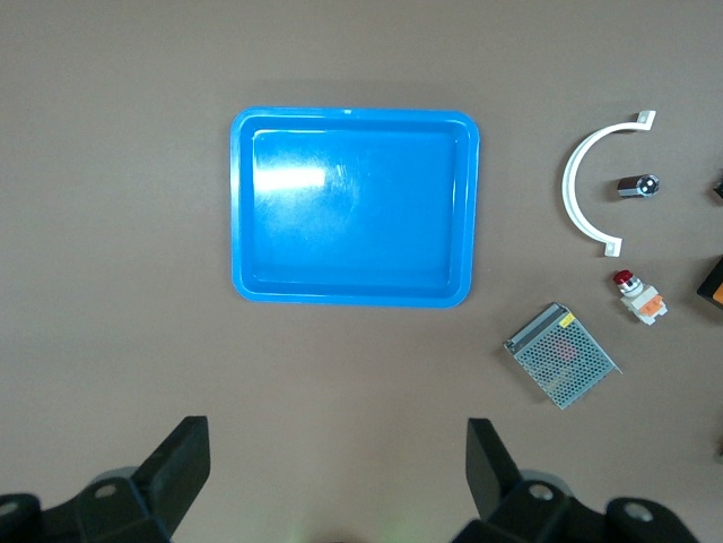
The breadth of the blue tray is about 13 inches.
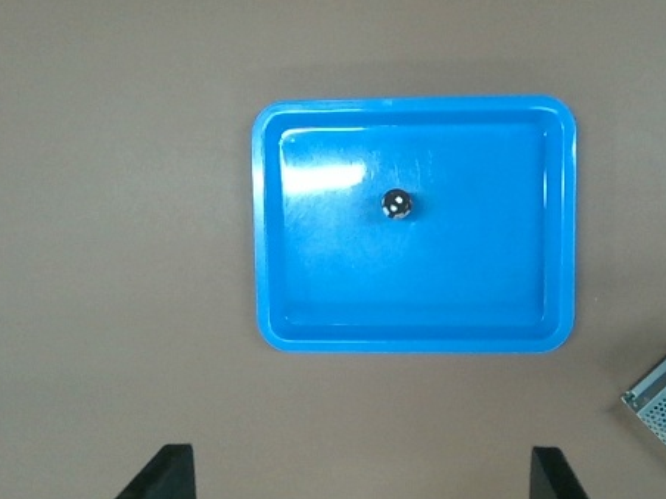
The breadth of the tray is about 13 inches.
